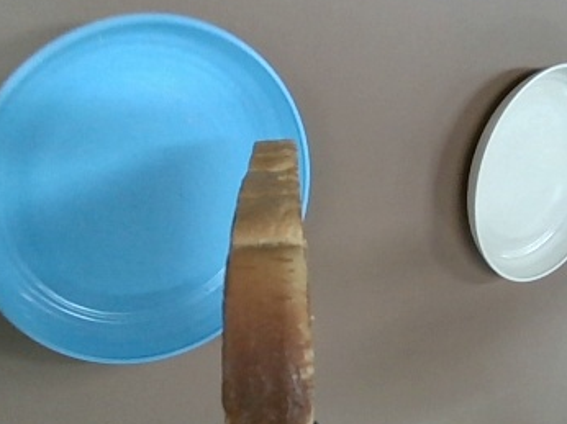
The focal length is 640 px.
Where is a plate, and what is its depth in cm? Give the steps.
Pixel: (112, 149)
Opposite edges: (25, 333), (230, 34)
Size in pixels = √((230 - 25)² + (333 - 34)²) = 363 px
Physical size ≈ 19.6 cm
Distance = focal length · physical size / size in pixels = 640 · 19.6 / 363 = 34.6 cm
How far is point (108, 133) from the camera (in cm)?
34.0
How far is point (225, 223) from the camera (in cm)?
39.7
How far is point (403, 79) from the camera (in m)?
0.46
